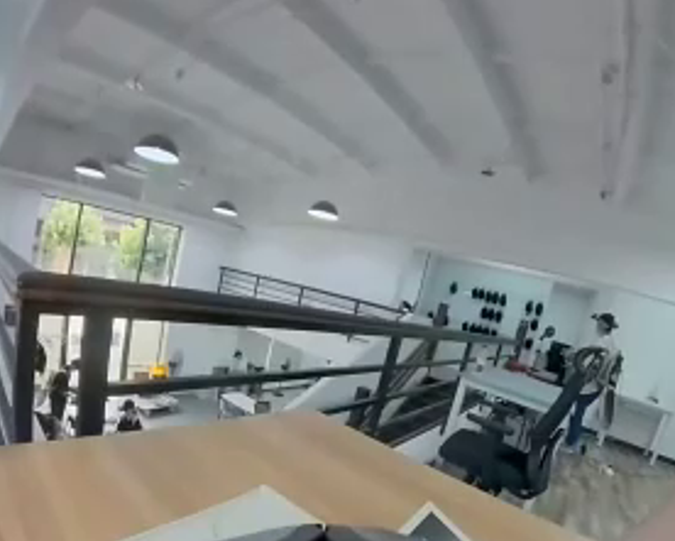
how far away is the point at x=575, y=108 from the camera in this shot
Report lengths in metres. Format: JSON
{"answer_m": 3.71}

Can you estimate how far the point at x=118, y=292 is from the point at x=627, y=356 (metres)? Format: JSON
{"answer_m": 6.21}

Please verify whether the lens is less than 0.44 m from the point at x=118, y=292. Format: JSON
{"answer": false}

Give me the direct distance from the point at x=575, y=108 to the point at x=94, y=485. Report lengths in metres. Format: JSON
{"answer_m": 4.94}

